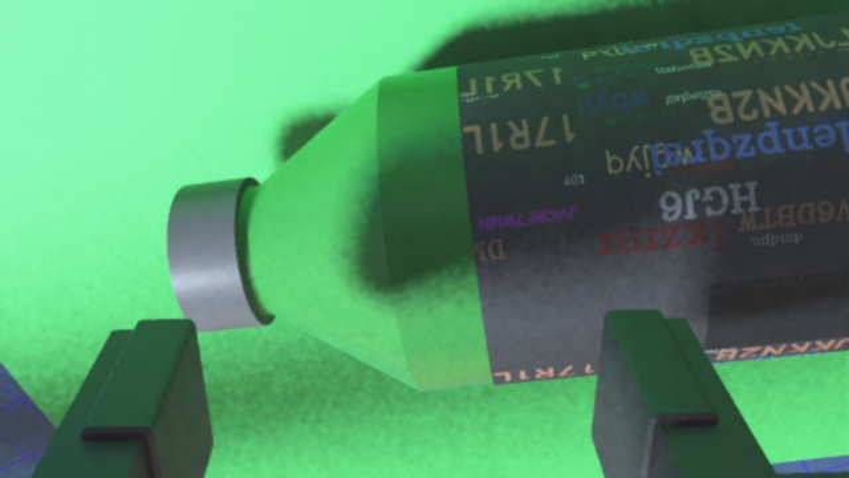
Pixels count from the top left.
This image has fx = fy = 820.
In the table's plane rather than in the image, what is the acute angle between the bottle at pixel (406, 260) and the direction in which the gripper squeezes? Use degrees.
9

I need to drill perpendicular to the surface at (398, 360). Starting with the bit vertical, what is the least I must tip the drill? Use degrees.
33

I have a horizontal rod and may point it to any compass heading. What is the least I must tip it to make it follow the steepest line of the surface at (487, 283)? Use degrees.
21

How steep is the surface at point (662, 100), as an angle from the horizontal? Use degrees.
71

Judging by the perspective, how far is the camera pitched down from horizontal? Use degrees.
49

